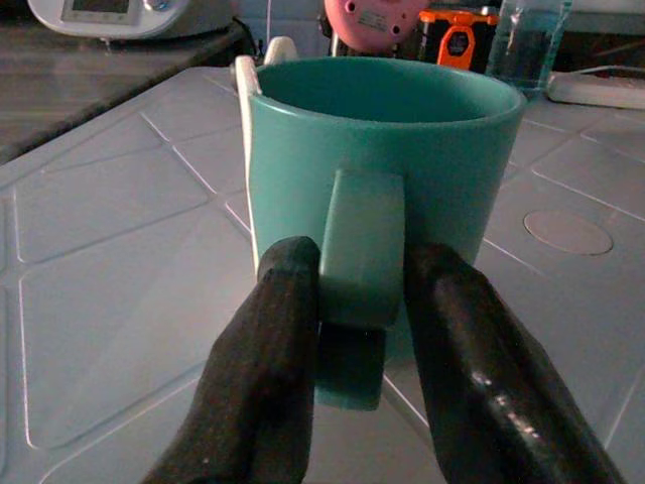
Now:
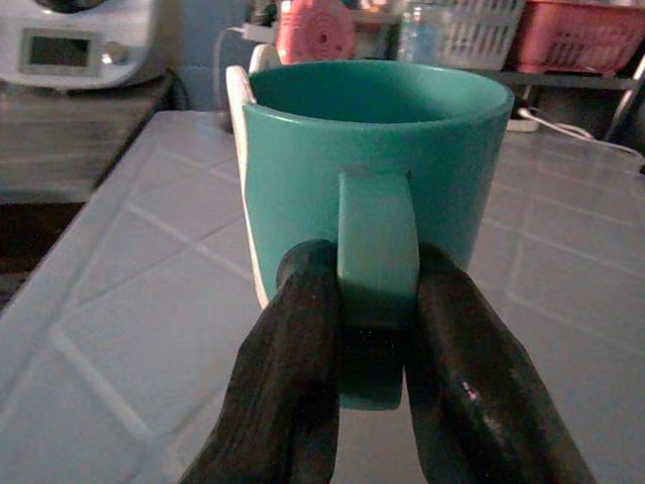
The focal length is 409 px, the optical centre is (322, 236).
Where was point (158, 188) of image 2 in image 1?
[82, 165]
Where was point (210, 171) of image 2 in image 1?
[169, 147]
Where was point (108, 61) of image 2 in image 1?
[147, 6]
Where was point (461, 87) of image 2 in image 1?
moved
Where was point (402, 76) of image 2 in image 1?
moved
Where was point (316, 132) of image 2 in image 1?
moved
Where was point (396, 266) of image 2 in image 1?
moved
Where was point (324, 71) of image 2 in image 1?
moved
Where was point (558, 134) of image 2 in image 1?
out of view
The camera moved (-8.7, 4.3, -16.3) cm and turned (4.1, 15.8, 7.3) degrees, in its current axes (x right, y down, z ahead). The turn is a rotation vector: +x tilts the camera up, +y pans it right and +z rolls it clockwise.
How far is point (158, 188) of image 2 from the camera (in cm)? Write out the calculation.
In image 1: (82, 165)
Lens distortion: small
Corrected for the turn = (82, 165) rotated by (-4.1, -15.8, -7.3) degrees = (-109, 228)
Parallax in x = -109 - 158 = -267 px
Pixels from centre = -109 - 322 = -431 px
Depth = (focal length · move right - pixels from centre · move ahead) / parallax = (409 · (-8.7) - (-431) · (-16.3)) / (-267) = (-3558.3 - 7025.3) / (-267) = -10583.6 / (-267) = 39.6 cm
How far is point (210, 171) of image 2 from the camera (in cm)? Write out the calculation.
In image 1: (169, 147)
Lens distortion: small
Corrected for the turn = (169, 147) rotated by (-4.1, -15.8, -7.3) degrees = (14, 196)
Parallax in x = 14 - 210 = -196 px
Pixels from centre = 14 - 322 = -308 px
Depth = (focal length · move right - pixels from centre · move ahead) / parallax = (409 · (-8.7) - (-308) · (-16.3)) / (-196) = (-3558.3 - 5020.4) / (-196) = -8578.7 / (-196) = 43.8 cm
